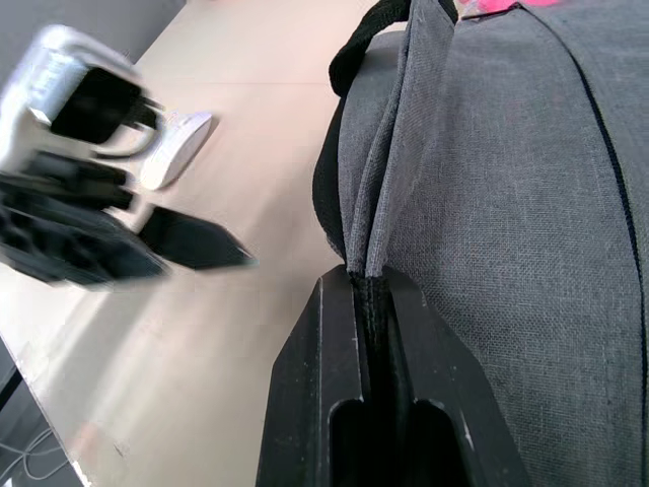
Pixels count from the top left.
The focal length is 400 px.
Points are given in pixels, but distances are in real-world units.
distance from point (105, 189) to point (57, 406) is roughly 22.6 centimeters
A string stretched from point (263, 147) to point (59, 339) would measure 25.8 centimeters.
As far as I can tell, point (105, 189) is 19.2 centimeters from the camera.
